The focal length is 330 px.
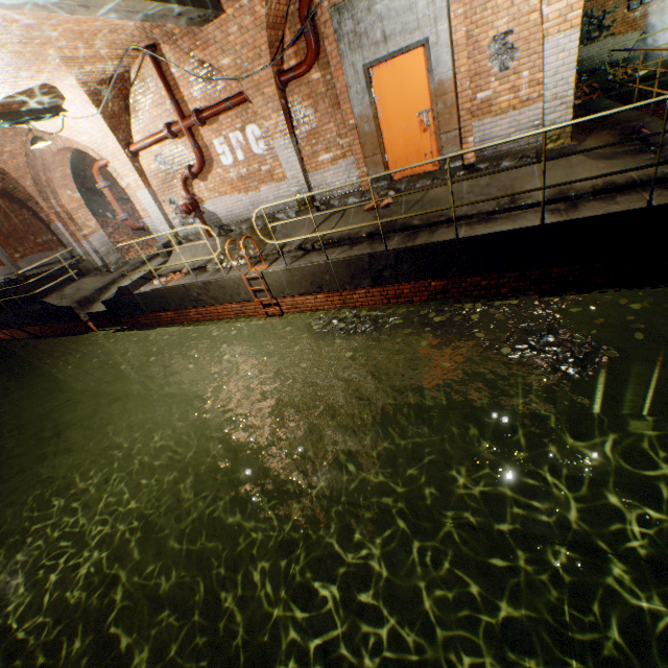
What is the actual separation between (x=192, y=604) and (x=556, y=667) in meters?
6.99

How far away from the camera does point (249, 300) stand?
8172mm

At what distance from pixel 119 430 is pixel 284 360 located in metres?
8.50

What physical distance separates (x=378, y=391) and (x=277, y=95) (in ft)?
23.6

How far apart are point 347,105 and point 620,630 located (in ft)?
33.7

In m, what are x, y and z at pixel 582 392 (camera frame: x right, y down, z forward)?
(5.04, 1.19, 6.77)

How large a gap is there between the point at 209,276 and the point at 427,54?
6.54 metres

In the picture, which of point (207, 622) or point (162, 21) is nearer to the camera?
point (162, 21)

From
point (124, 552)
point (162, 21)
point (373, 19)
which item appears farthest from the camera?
point (124, 552)

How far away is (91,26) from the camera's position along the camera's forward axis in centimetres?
551

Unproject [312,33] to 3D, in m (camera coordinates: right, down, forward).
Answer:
(-0.41, -5.70, 6.35)

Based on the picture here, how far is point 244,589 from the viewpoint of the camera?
24.0ft

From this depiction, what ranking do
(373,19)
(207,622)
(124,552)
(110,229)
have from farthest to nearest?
(110,229), (124,552), (207,622), (373,19)

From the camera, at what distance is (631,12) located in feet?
37.0

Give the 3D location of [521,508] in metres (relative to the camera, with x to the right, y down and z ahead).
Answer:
(3.74, 3.49, 6.66)

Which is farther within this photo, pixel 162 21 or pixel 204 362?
pixel 204 362

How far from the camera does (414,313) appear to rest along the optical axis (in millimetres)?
6926

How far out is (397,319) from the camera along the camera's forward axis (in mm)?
6473

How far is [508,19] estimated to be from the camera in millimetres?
5496

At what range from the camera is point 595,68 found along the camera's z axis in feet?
40.3

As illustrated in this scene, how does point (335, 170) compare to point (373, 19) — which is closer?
point (373, 19)

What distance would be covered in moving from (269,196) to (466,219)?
5147mm

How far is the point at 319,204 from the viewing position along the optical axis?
8.41 metres
